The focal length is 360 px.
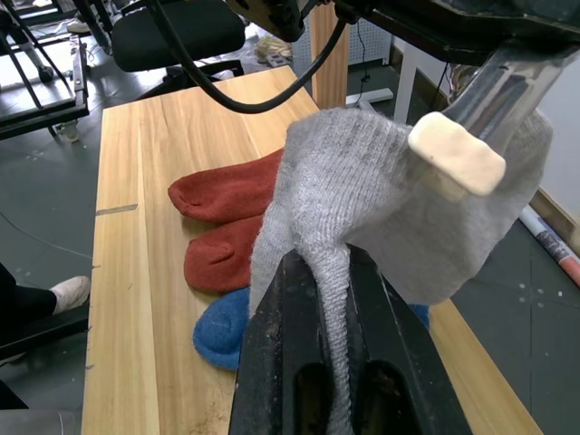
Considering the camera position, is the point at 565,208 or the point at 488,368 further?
the point at 565,208

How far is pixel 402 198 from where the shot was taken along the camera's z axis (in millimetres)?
88

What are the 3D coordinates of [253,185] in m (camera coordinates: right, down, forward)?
(-0.043, -0.033, 0.394)

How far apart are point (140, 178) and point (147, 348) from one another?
20.6 cm

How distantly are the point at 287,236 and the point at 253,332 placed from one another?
0.097 ft

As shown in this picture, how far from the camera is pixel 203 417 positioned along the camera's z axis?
0.23 m

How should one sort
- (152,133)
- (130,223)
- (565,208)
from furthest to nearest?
1. (565,208)
2. (152,133)
3. (130,223)

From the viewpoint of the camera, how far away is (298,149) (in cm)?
9.3

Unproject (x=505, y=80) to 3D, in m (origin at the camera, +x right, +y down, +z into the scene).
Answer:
(0.053, -0.033, 0.086)

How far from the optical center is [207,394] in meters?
0.24

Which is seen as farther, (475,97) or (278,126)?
(278,126)

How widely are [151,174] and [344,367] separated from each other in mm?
388

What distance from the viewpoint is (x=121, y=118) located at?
0.49m

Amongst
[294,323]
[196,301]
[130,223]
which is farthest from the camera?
[130,223]

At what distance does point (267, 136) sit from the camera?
45.2 cm

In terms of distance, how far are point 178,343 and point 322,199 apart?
0.764 feet

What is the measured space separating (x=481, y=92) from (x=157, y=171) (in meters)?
0.38

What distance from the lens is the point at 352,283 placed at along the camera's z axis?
7.0 cm

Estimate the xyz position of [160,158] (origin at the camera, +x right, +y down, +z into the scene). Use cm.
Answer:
(-15.8, -6.8, 42.5)

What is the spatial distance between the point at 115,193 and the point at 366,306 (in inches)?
15.18

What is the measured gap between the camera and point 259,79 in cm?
55.9

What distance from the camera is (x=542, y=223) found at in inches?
39.66
